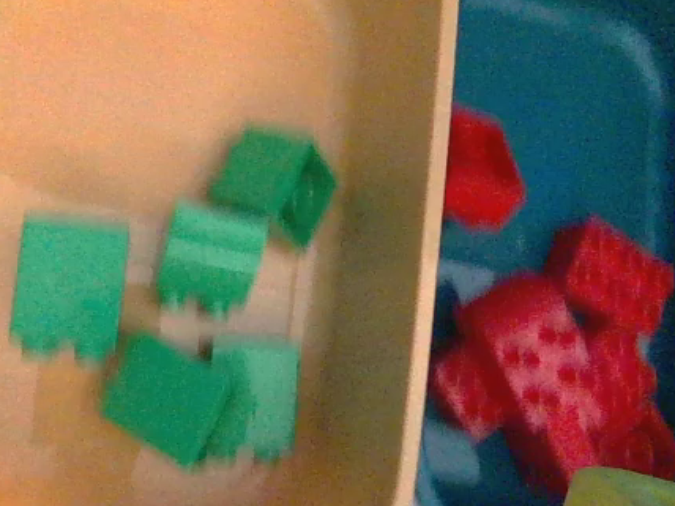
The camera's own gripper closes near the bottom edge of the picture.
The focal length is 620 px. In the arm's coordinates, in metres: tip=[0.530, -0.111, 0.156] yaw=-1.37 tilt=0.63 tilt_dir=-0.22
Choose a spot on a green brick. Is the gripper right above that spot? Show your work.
Green brick: pixel (167, 398)
Spot straight below the gripper: (172, 412)
Error right in the image ≈ -0.001 m
Error up in the image ≈ 0.004 m
Image right, in the arm's axes = (cos(yaw), sin(yaw)) = (cos(-1.37), sin(-1.37)) = (0.199, -0.980)
Image up, in the arm's axes = (-sin(yaw), cos(yaw)) = (0.980, 0.199)
Move = error right · image right + error up · image up = -0.001 · (0.199, -0.980) + 0.004 · (0.980, 0.199) = (0.004, 0.002) m
Goal = tip + move = (0.530, -0.111) + (0.004, 0.002) = (0.534, -0.109) m
Length of the move = √(0.004² + 0.002²) = 0.004 m
Lined up (within 0.02 m)? 0.004 < 0.02, so yes
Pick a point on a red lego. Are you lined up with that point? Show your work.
Red lego: pixel (609, 276)
Spot straight below the gripper: (172, 412)
Error right in the image ≈ 0.179 m
Error up in the image ≈ 0.048 m
Image right, in the arm's axes = (cos(yaw), sin(yaw)) = (cos(-1.37), sin(-1.37)) = (0.199, -0.980)
Image up, in the arm's axes = (-sin(yaw), cos(yaw)) = (0.980, 0.199)
Move = error right · image right + error up · image up = 0.179 · (0.199, -0.980) + 0.048 · (0.980, 0.199) = (0.083, -0.166) m
Goal = tip + move = (0.530, -0.111) + (0.083, -0.166) = (0.613, -0.277) m
Length of the move = √(0.083² + (-0.166)²) = 0.186 m
Lined up (within 0.02 m)? 0.186 ≥ 0.02, so no
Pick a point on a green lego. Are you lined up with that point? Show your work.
Green lego: pixel (73, 260)
Spot straight below the gripper: (172, 412)
Error right in the image ≈ -0.031 m
Error up in the image ≈ 0.047 m
Image right, in the arm's axes = (cos(yaw), sin(yaw)) = (cos(-1.37), sin(-1.37)) = (0.199, -0.980)
Image up, in the arm's axes = (-sin(yaw), cos(yaw)) = (0.980, 0.199)
Move = error right · image right + error up · image up = -0.031 · (0.199, -0.980) + 0.047 · (0.980, 0.199) = (0.040, 0.040) m
Goal = tip + move = (0.530, -0.111) + (0.040, 0.040) = (0.570, -0.071) m
Length of the move = √(0.040² + 0.040²) = 0.057 m
Lined up (within 0.02 m)? 0.057 ≥ 0.02, so no
